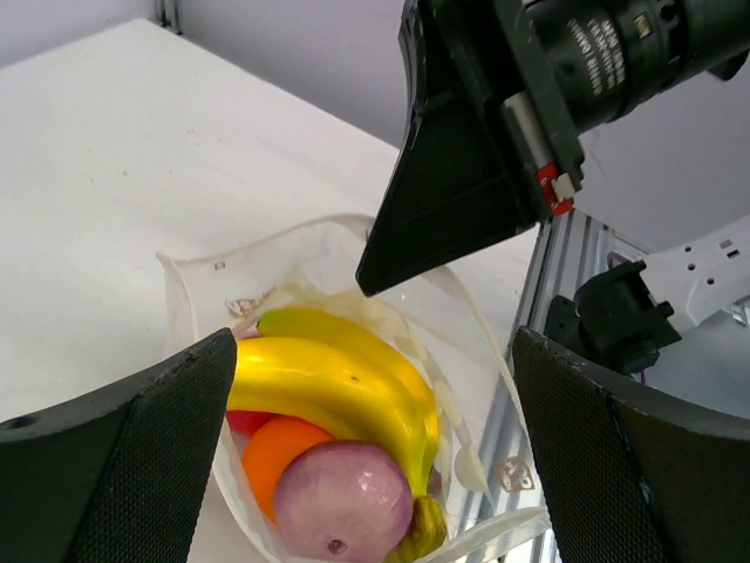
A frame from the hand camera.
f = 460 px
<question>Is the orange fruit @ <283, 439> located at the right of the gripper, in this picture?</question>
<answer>no</answer>
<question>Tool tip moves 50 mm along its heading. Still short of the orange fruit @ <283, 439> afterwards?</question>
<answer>no</answer>
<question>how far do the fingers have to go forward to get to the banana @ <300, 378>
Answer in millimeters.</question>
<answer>43 mm ahead.</answer>
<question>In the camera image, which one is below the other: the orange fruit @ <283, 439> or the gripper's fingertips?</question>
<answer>In the camera image, the orange fruit @ <283, 439> is below the gripper's fingertips.</answer>
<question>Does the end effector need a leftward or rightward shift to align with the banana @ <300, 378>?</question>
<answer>I'd say left.</answer>
